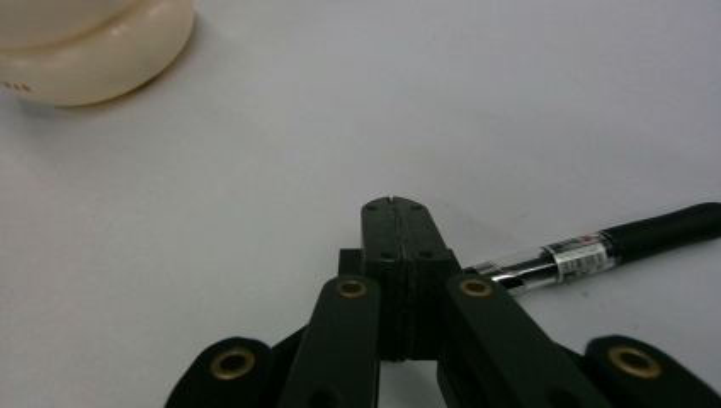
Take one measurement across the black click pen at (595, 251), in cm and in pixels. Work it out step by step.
Real span: about 1.1 cm
Edge pixels: (591, 235), (601, 271)
Apparent span = sqrt((601 - 591)^2 + (271 - 235)^2) = 37 px
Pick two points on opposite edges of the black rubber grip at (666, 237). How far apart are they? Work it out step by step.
Real span: about 1.0 cm
Edge pixels: (661, 216), (669, 249)
Apparent span = sqrt((669 - 661)^2 + (249 - 216)^2) = 34 px
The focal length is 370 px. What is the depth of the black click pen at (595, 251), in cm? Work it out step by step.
Distance = focal length * real span / apparent span = 370 * 1.1 / 37 = 11.0 cm
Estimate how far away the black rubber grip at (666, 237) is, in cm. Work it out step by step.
Distance = focal length * real span / apparent span = 370 * 1.0 / 34 = 10.9 cm
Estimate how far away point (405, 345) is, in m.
0.08
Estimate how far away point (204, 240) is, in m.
0.14
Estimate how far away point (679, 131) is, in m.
0.14
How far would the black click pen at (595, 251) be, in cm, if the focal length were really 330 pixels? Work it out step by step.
Distance = focal length * real span / apparent span = 330 * 1.1 / 37 = 9.8 cm
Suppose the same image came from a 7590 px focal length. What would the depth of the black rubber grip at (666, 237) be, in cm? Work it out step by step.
Distance = focal length * real span / apparent span = 7590 * 1.0 / 34 = 223.2 cm
